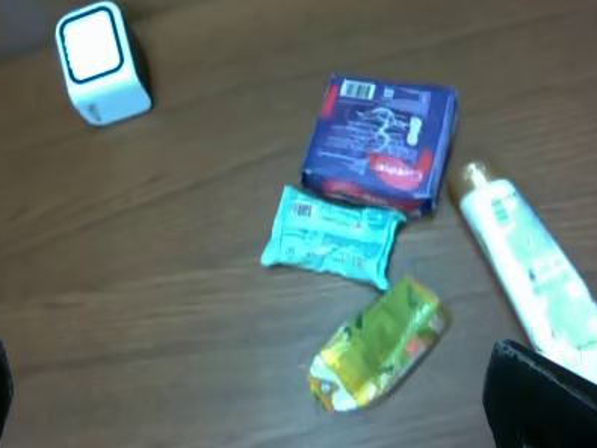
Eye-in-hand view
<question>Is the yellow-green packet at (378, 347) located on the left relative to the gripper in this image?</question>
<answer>nope</answer>
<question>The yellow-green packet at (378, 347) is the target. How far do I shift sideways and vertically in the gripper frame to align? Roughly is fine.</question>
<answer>11 centimetres to the right; 22 centimetres down</answer>
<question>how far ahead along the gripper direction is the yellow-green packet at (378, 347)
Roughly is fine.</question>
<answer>25 centimetres</answer>
